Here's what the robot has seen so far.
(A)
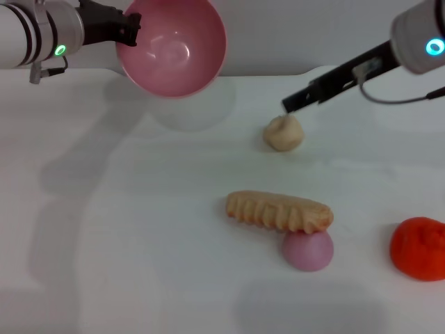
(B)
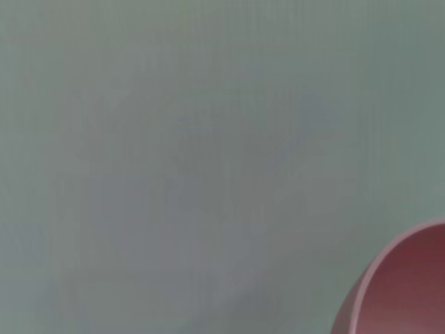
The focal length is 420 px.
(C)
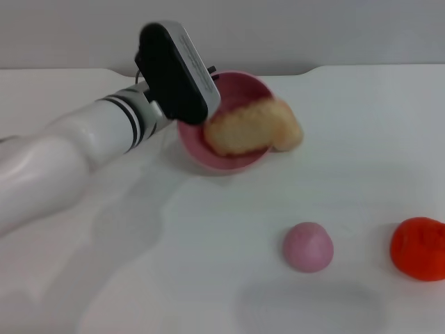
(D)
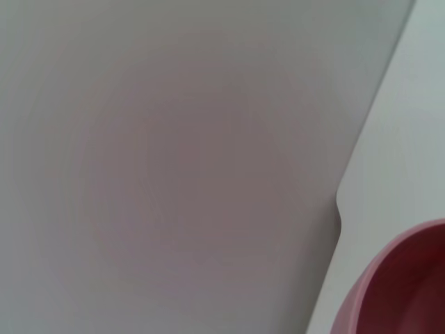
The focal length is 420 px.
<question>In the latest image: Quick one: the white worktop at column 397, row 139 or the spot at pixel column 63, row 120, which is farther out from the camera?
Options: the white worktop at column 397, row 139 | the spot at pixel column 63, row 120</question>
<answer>the white worktop at column 397, row 139</answer>
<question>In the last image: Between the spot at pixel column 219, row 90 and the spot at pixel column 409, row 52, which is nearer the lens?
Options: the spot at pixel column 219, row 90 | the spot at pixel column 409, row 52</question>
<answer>the spot at pixel column 219, row 90</answer>
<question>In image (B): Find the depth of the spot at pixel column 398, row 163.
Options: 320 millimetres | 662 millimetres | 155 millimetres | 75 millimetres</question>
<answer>320 millimetres</answer>
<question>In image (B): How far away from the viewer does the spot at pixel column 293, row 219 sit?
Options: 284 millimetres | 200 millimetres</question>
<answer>284 millimetres</answer>
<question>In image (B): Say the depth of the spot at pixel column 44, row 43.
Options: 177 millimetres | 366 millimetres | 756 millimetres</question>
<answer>177 millimetres</answer>
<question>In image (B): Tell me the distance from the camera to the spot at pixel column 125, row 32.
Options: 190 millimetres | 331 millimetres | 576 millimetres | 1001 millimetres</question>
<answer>190 millimetres</answer>
